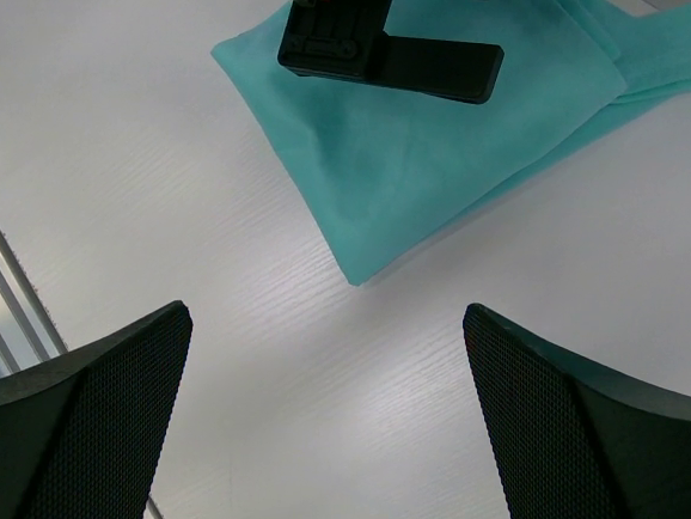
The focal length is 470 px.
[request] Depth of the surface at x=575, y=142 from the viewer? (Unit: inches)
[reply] I'd estimate 11.1 in.
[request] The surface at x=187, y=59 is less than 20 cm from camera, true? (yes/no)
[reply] No.
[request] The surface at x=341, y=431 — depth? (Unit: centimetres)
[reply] The surface at x=341, y=431 sits about 32.3 cm away.
